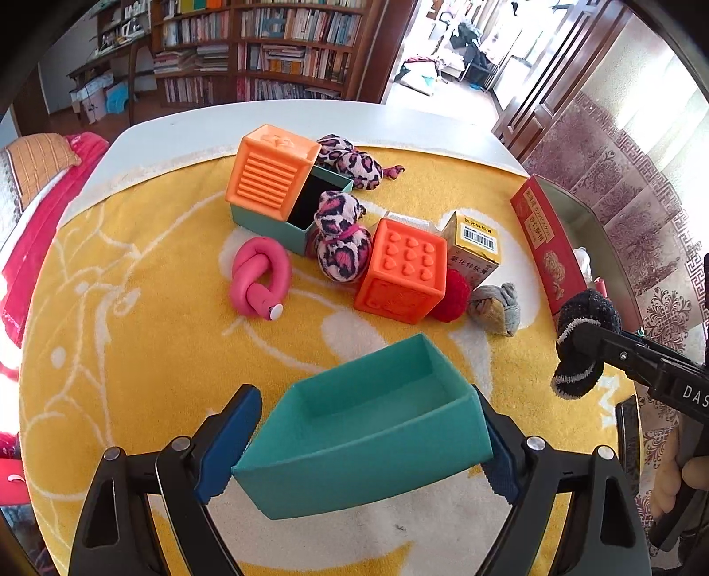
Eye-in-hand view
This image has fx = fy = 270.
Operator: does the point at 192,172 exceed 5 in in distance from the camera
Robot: yes
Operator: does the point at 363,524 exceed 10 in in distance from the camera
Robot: no
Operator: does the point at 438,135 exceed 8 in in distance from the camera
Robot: yes
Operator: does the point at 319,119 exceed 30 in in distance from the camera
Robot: no
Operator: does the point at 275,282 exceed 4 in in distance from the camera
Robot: yes
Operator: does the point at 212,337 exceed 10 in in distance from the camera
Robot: no
